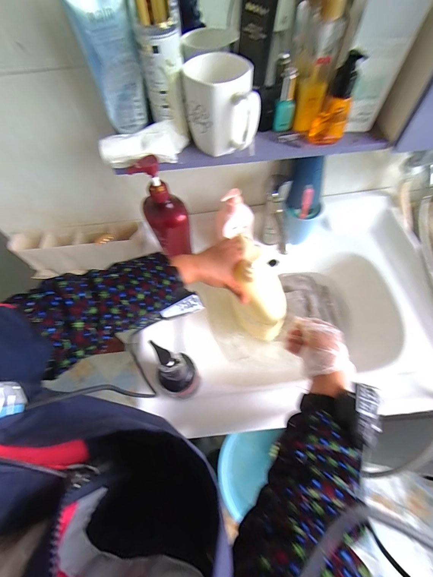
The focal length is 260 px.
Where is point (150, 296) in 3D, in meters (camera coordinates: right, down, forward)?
(-0.096, 0.012, 0.373)

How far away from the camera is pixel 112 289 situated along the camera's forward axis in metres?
0.344

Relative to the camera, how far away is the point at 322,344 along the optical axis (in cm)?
38.0

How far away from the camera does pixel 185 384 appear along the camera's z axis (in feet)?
1.299

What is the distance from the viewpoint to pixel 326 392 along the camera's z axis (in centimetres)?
33.9

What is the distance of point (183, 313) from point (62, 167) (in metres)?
0.388

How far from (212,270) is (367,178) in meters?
0.467

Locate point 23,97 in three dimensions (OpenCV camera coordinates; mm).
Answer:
(-304, -301, 402)

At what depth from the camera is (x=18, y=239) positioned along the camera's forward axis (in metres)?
0.642

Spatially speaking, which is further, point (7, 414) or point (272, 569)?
point (272, 569)

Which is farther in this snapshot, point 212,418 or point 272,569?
point 212,418

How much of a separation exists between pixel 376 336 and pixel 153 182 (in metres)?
0.535

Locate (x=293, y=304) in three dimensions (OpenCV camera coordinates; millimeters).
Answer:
(193, 39, 637)

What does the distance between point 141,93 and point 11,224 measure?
0.467m

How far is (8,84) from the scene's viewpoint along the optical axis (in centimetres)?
38.3

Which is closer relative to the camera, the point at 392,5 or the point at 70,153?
the point at 392,5

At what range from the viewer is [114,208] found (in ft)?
1.970

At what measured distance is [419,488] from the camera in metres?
0.987

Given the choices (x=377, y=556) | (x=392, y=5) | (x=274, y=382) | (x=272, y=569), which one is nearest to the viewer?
(x=272, y=569)

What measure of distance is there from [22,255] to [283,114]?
2.070 feet

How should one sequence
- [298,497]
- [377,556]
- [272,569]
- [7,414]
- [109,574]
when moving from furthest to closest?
[377,556] > [298,497] > [272,569] > [7,414] > [109,574]

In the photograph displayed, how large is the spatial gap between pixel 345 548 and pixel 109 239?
2.018 feet

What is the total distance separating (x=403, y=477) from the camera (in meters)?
1.007
